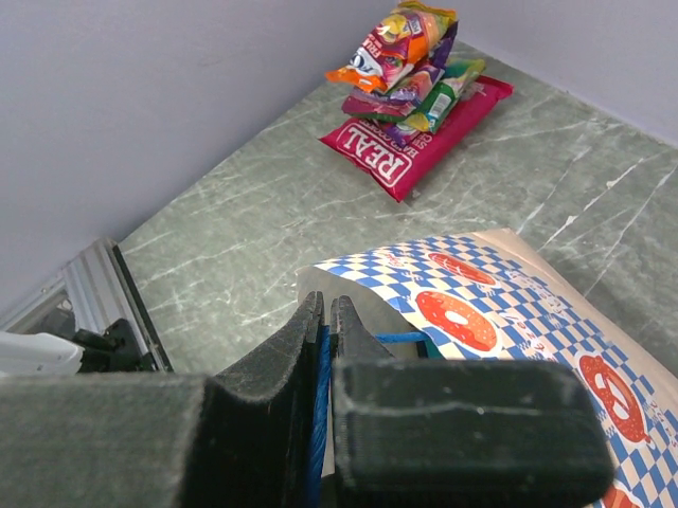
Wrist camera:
From the viewpoint of this photo, the surface at column 264, row 159 is 0.74 m away.
Of the surface at column 288, row 48 and the surface at column 416, row 64, the camera is farther from the surface at column 288, row 48.
The surface at column 269, row 294 lies at roughly 0.60 m from the camera.
The z-distance from the camera to the surface at column 66, row 145 is 0.62 m.
